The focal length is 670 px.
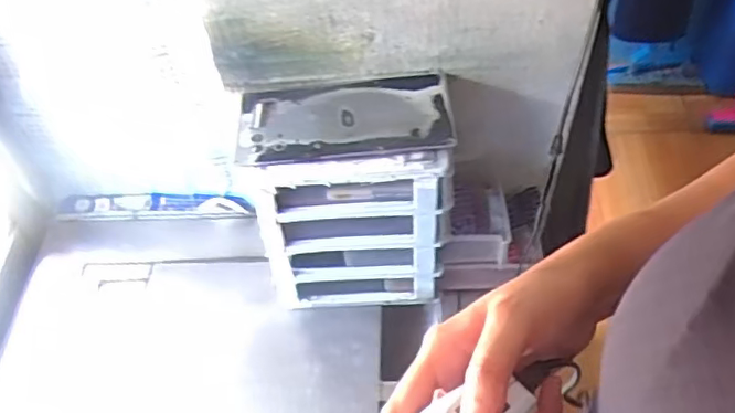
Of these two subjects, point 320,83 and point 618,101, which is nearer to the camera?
point 320,83

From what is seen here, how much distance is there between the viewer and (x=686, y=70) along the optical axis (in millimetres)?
1965

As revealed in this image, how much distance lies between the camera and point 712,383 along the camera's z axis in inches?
8.00

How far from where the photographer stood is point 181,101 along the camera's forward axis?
34.27 inches

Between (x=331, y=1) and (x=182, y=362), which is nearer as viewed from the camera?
(x=331, y=1)

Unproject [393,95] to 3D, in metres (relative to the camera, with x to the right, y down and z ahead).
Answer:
(0.030, -0.127, 0.760)

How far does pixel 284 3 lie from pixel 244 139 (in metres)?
0.153

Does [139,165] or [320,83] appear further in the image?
[139,165]

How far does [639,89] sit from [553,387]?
5.945ft

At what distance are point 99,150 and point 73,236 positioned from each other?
0.159m

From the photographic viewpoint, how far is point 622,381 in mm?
232

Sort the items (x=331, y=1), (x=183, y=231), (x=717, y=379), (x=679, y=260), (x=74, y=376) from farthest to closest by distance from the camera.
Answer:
1. (x=183, y=231)
2. (x=74, y=376)
3. (x=331, y=1)
4. (x=679, y=260)
5. (x=717, y=379)

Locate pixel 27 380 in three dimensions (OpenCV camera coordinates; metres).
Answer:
(-0.457, 0.233, 0.894)

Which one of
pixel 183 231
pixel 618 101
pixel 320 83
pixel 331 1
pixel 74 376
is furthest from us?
pixel 618 101

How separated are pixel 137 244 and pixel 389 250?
1.437ft

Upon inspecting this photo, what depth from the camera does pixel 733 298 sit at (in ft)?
0.691

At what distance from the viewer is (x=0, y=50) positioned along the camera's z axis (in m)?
0.817

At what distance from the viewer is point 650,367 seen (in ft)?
0.720

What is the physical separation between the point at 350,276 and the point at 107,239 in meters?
0.417

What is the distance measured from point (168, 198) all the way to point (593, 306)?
784 mm

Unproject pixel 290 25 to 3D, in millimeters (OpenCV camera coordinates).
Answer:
(-85, -199, 734)

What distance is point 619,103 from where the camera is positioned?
6.264ft

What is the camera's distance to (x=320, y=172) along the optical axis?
706mm
